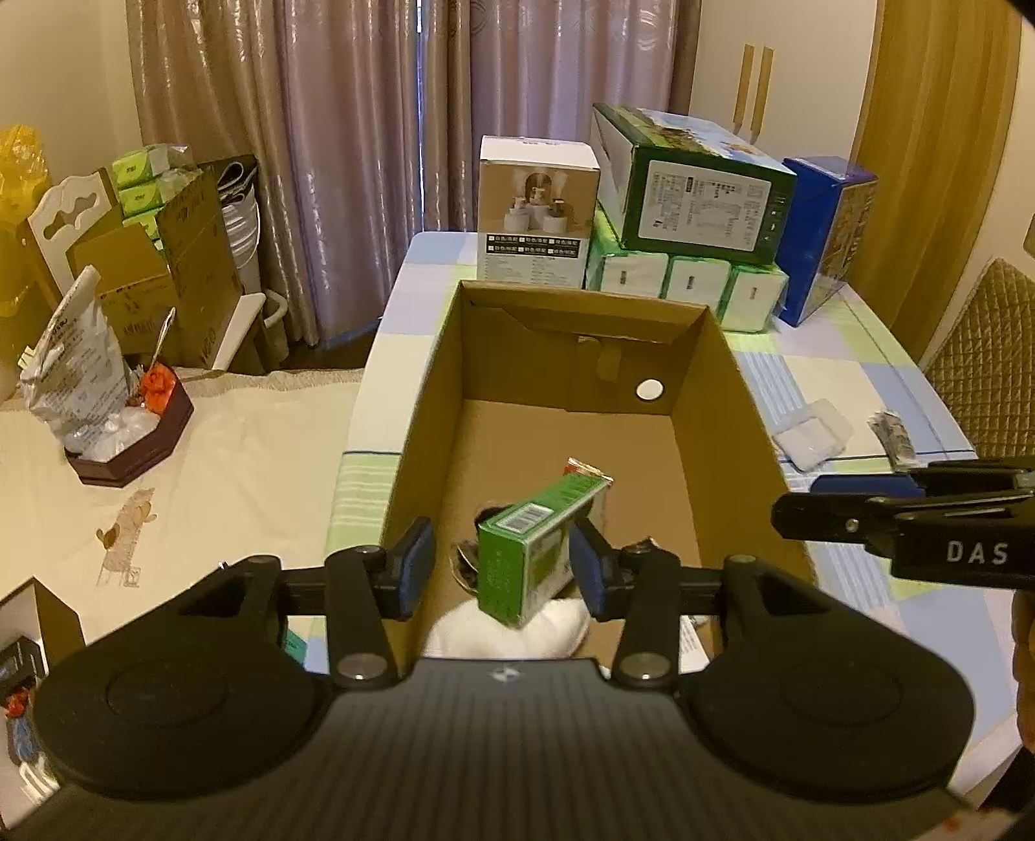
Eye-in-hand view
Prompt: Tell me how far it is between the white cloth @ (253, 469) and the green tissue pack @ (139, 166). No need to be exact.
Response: approx 88 cm

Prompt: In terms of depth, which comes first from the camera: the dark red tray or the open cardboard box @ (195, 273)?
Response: The nearer one is the dark red tray.

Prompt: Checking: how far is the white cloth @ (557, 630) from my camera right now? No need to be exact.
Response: Maybe 26 cm.

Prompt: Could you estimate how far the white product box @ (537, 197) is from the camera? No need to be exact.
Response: It's about 50 cm away.

